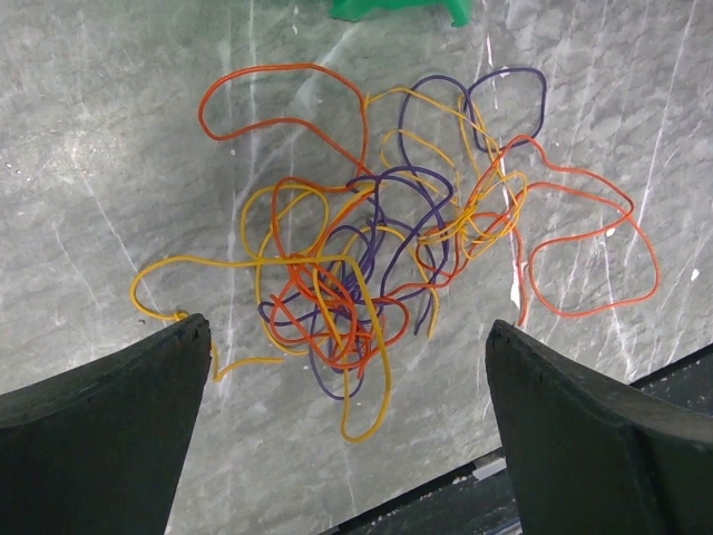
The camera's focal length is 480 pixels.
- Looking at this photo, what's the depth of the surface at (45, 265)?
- 22.3 cm.
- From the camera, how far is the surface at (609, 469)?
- 7.1 cm.
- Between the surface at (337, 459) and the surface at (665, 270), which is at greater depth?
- The surface at (665, 270).
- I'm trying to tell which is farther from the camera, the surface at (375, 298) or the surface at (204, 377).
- The surface at (375, 298).
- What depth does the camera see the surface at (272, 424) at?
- 28.1 cm.
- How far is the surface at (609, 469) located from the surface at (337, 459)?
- 25.3 cm.
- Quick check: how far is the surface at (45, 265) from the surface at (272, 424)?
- 14.4 cm.
